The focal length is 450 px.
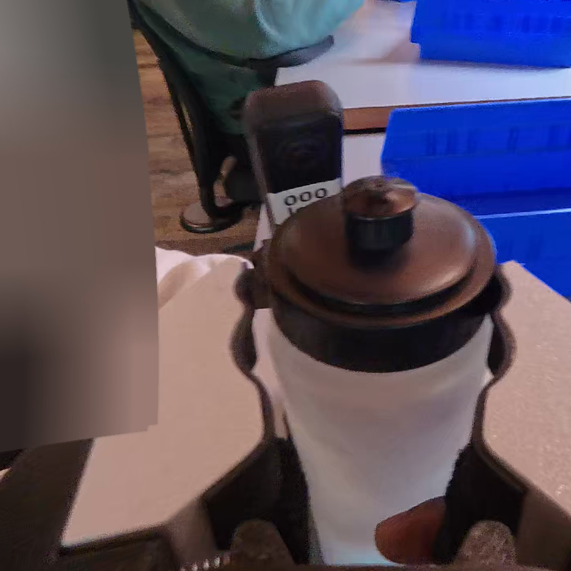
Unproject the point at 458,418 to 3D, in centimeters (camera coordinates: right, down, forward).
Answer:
(5.3, 4.1, 12.9)

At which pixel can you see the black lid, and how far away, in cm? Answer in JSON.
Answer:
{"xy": [379, 293], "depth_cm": 10.7}

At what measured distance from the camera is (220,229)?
6.011ft

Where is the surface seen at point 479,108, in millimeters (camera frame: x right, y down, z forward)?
(209, -187, 453)

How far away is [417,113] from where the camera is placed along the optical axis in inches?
18.23

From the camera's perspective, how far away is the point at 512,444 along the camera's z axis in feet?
0.22

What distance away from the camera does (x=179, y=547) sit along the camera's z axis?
0.07 m

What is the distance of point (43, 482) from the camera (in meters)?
0.07

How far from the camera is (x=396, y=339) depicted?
10.6cm

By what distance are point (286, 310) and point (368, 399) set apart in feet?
0.11

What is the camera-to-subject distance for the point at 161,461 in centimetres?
7.4

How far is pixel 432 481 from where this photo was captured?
145 mm
